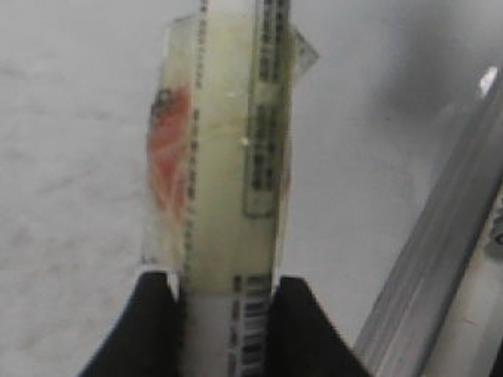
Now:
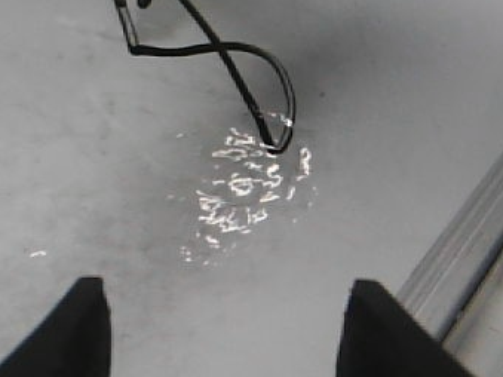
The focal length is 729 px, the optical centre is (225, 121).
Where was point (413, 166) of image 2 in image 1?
[362, 170]
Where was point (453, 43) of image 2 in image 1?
[392, 16]
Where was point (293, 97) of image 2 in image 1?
hidden
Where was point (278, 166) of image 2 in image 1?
hidden
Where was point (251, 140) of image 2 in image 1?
hidden
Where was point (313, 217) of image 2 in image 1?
hidden
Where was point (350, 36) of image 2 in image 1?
hidden
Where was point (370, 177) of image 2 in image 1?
[312, 191]
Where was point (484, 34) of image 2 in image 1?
[426, 2]
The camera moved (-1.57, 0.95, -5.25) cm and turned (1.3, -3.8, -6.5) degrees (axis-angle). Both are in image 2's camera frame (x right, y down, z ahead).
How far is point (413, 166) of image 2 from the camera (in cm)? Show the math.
In image 1: (362, 170)
Lens distortion: small
Without the rotation = (362, 170) rotated by (-1.3, 3.8, 6.5) degrees = (405, 206)
Parallax in y = 206 - 166 = 40 px
Pixels from centre = 206 - 121 = 85 px
Depth = (focal length * move down - pixels from centre * move ahead) / parallax = (729 * 0.95 - 85 * (-5.25)) / 40 = (692.55 - (-446.25)) / 40 = 1138.8 / 40 = 28.5 cm
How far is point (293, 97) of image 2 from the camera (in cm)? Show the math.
In image 1: hidden, so can't triangulate
Depth by eye: about 27.4 cm
